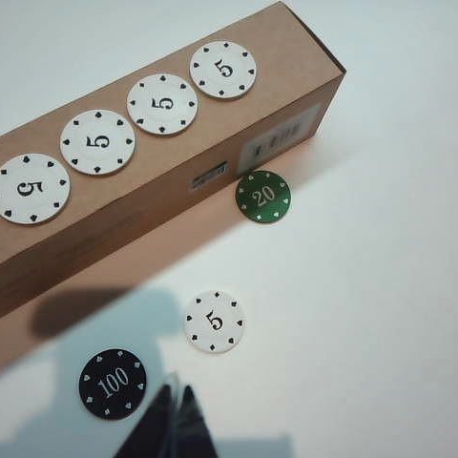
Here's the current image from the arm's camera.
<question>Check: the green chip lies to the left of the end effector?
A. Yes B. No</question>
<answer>B</answer>
